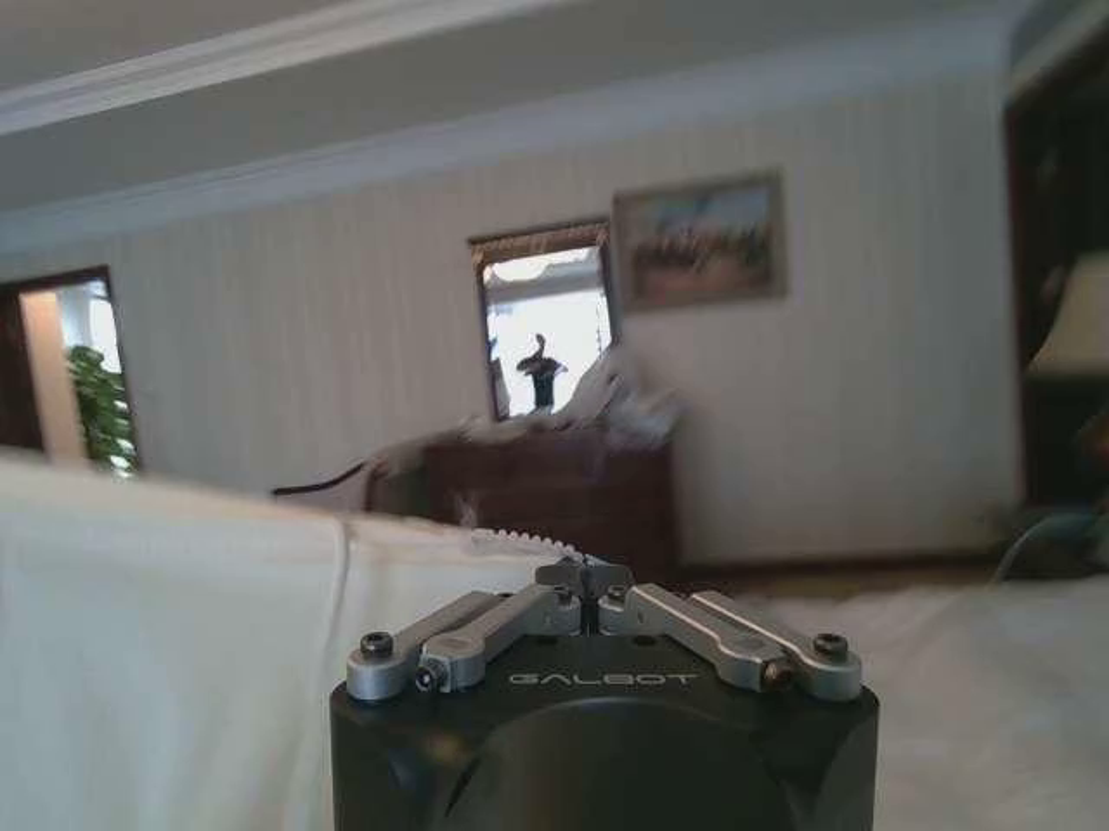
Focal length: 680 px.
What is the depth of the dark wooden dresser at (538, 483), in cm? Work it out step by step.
Physical span ≈ 120.4 cm
Opposite edges: (424, 455), (675, 518)
Span in the image = √((675 - 424)² + (518 - 455)²) = 259 px
Depth = focal length × physical span / span in the image = 680 × 120.4 / 259 = 316.1 cm
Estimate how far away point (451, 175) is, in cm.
357.9
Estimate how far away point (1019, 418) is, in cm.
303.8
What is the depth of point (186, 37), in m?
2.604
